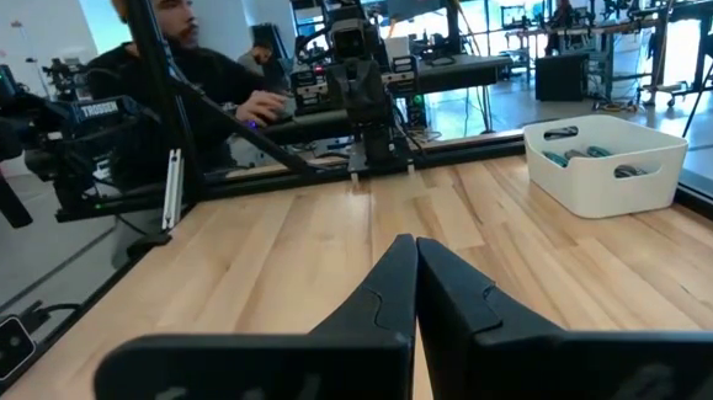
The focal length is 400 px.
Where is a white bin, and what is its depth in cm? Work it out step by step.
Position in the image: (600, 196)
Endpoints: (530, 174), (684, 155)
Apparent span = √((684 - 530)² + (174 - 155)²) = 155 px
Physical span ≈ 19.4 cm
Depth = focal length × physical span / apparent span = 400 × 19.4 / 155 = 50.1 cm
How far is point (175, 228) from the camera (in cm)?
64.6
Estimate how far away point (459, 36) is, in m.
1.386
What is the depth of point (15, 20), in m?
3.521
